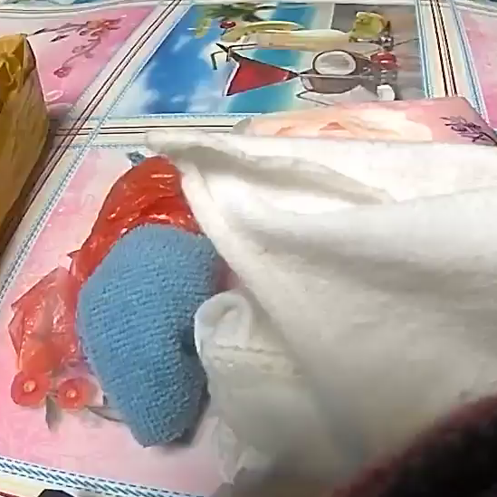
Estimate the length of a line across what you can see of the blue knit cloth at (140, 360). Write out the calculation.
True size ~ 4.8 cm
Edges: (133, 436), (153, 223)
Apparent size = sqrt((153 - 133)**2 + (436 - 223)**2) = 214 px
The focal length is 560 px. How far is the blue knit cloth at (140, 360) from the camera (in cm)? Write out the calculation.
Depth = focal length * true size / apparent size = 560 * 4.8 / 214 = 12.6 cm
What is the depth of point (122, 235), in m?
0.120
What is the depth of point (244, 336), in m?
0.095
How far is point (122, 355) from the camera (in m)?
0.116
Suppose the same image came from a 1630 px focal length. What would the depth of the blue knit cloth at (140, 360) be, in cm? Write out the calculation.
Depth = focal length * true size / apparent size = 1630 * 4.8 / 214 = 36.6 cm
